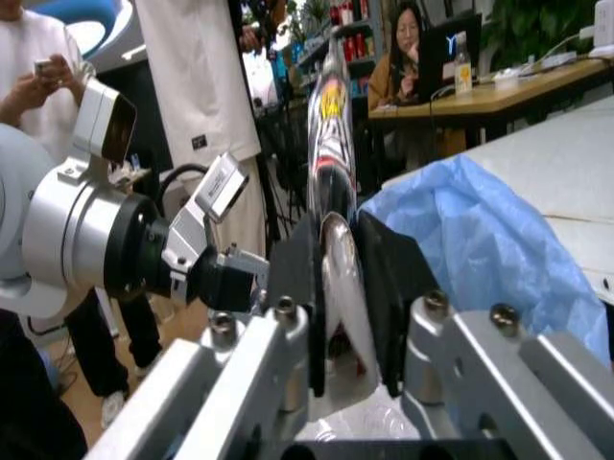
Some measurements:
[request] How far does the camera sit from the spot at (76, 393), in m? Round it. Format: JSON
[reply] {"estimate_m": 1.78}
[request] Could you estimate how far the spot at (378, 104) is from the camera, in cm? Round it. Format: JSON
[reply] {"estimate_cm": 201}
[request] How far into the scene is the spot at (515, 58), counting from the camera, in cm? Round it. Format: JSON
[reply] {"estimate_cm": 219}
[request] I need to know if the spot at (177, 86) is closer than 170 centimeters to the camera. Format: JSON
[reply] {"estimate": true}
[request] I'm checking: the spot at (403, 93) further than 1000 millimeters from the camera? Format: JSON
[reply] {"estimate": true}
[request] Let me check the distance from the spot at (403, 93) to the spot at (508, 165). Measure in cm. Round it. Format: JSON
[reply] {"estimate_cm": 158}
